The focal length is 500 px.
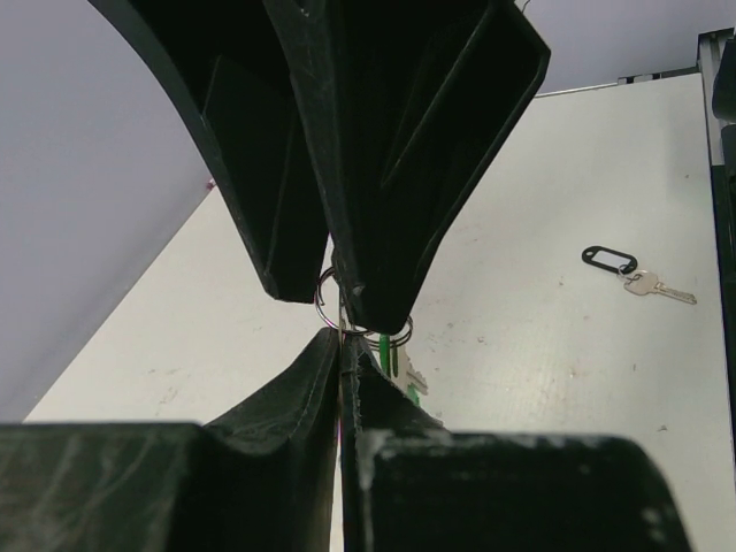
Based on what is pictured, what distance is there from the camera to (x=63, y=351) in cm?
67.6

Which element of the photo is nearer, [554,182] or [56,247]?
[554,182]

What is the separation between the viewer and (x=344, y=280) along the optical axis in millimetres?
121

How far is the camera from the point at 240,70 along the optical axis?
0.138 m

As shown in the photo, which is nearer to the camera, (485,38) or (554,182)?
(485,38)

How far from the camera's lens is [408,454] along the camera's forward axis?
0.032 m

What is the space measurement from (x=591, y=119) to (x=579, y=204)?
158 mm

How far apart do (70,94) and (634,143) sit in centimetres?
71.7

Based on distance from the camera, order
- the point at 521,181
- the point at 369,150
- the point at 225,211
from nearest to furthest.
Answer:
the point at 369,150, the point at 521,181, the point at 225,211

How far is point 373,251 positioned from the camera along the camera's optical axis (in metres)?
0.113

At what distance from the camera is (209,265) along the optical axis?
68.3 centimetres

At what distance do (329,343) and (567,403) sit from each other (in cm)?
29.9

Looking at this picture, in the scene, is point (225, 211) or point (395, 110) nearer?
point (395, 110)

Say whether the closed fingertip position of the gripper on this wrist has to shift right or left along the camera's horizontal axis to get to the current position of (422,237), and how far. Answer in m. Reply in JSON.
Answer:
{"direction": "right", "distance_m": 0.021}

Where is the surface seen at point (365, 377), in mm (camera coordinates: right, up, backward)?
(-1, -21, -102)

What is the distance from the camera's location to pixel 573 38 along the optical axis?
2.215ft

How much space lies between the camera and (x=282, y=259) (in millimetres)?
152

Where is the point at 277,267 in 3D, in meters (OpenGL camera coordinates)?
(-0.027, 0.003, -0.151)

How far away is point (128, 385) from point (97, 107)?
41.0 centimetres

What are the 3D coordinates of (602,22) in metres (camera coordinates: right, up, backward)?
(0.304, 0.329, -0.649)

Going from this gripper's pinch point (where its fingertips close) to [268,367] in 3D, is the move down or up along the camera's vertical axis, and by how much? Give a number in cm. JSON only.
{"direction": "down", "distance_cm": 7.5}

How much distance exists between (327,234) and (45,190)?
0.646 m

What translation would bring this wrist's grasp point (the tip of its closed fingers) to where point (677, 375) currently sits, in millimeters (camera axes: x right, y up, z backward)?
(229, -52, -206)

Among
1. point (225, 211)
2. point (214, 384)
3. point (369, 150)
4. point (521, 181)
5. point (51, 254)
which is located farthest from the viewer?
point (225, 211)

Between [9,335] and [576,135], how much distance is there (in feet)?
2.434

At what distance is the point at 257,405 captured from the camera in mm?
87

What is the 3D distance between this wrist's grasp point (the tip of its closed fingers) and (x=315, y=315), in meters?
0.390
